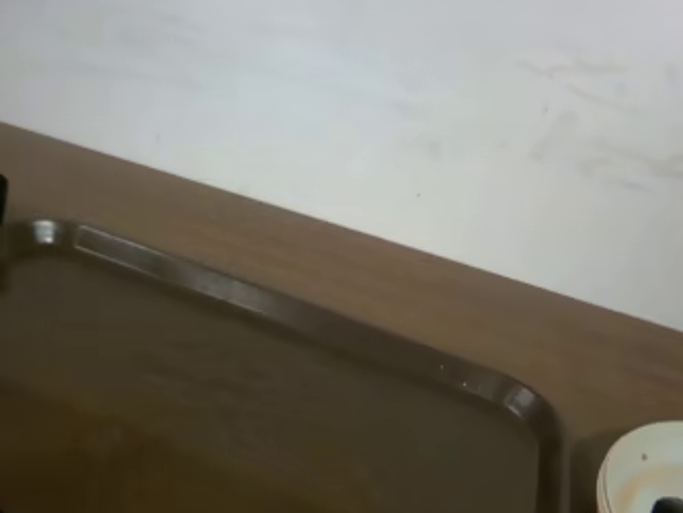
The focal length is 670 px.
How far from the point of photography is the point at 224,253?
21.85 inches

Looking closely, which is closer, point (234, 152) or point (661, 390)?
point (661, 390)

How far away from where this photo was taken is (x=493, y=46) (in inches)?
22.37

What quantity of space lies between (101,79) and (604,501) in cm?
58.4

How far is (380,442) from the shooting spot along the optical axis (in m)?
0.381

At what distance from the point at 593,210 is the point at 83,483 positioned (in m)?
0.473

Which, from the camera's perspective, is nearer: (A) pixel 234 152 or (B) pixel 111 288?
(B) pixel 111 288

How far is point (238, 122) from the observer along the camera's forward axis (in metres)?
0.648

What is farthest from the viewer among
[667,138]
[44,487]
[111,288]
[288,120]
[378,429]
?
[288,120]

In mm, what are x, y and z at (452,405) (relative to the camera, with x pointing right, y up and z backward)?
(71, -96, -429)

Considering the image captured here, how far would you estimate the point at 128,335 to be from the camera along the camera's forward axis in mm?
420

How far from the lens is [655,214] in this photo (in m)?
0.584

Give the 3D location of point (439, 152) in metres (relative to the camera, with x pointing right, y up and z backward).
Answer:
(0.089, 0.093, -0.611)

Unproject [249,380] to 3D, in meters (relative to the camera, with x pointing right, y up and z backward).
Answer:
(-0.057, -0.076, -0.406)

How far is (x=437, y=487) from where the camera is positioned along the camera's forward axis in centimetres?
35.8

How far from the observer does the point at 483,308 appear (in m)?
0.563

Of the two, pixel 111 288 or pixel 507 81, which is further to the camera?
pixel 507 81

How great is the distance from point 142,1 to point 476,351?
444 mm

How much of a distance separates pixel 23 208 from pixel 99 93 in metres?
0.178

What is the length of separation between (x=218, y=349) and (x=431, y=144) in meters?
0.293

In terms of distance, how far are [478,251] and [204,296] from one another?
278mm

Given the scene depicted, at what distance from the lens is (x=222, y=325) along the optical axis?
456mm

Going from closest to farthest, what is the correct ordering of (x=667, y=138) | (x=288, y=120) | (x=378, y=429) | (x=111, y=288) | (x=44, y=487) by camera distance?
(x=44, y=487), (x=378, y=429), (x=111, y=288), (x=667, y=138), (x=288, y=120)
